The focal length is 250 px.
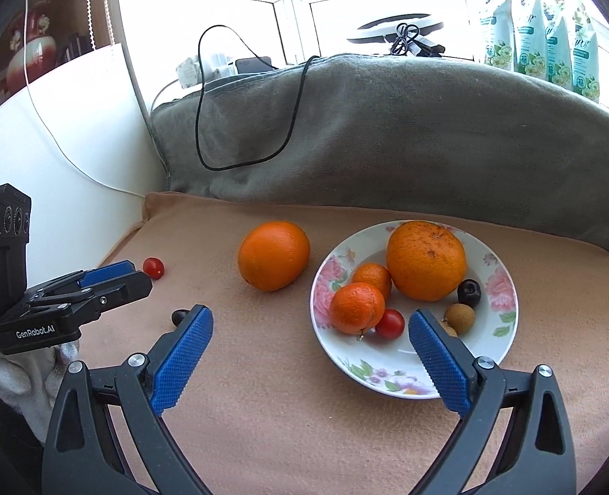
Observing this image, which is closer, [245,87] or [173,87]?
[245,87]

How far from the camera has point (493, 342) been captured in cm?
13.4

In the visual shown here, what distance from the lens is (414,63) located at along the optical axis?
16.6 cm

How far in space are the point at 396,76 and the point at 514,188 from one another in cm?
17.1

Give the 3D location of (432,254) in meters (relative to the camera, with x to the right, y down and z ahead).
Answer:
(0.096, 0.006, 0.168)

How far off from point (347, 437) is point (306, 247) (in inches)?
6.92

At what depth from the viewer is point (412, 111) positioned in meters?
0.188

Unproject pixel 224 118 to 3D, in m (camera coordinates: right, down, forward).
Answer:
(-0.104, -0.165, 0.276)

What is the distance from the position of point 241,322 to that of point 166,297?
121 mm

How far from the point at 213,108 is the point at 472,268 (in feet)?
1.152

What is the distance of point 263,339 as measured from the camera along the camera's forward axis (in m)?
0.212

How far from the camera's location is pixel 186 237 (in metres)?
0.361

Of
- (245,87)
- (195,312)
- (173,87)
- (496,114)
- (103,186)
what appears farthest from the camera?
(173,87)

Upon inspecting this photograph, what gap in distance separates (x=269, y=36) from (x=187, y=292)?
995mm

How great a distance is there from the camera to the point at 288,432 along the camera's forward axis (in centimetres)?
14.4

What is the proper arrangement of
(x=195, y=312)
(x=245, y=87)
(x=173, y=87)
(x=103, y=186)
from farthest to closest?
(x=173, y=87)
(x=103, y=186)
(x=245, y=87)
(x=195, y=312)

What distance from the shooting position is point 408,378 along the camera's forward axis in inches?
5.49

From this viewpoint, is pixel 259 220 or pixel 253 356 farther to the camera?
pixel 259 220

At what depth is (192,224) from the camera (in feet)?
1.257

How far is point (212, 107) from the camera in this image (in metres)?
0.270

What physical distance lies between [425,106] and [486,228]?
15.8 centimetres

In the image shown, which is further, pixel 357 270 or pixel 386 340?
pixel 357 270

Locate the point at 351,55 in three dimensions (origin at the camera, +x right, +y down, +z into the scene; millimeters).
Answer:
(48, -197, 195)
